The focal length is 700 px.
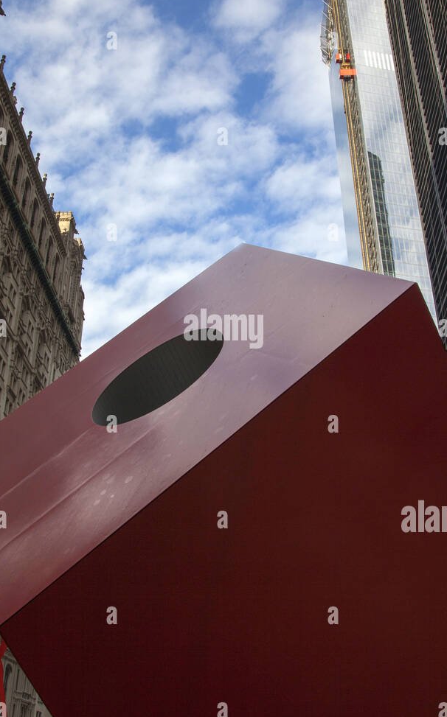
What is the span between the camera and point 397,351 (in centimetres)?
622

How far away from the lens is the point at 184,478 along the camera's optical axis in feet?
18.1

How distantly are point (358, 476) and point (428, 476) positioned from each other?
683 millimetres

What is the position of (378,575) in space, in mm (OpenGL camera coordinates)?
(1282, -1799, -5827)

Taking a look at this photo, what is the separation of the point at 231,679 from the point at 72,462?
101 inches

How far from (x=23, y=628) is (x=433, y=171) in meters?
68.9

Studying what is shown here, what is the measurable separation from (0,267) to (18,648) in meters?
44.2

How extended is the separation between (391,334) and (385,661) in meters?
2.74

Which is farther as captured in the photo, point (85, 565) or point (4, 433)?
point (4, 433)

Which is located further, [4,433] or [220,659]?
[4,433]

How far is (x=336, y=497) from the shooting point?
5.80m

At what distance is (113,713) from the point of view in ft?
17.4

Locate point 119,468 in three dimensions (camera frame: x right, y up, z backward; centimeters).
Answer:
(-91, -97, -619)

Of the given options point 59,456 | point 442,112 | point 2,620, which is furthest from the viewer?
point 442,112

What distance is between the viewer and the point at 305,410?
5837 millimetres

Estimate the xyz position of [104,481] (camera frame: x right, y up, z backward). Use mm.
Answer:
(-1037, -1073, -6126)

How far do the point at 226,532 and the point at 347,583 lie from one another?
1.09 meters

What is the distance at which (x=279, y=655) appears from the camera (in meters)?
5.52

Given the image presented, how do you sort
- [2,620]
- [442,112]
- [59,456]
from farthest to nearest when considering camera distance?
[442,112], [59,456], [2,620]

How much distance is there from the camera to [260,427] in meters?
5.70

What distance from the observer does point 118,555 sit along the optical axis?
17.7 feet

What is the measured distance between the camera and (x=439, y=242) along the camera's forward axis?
220 ft
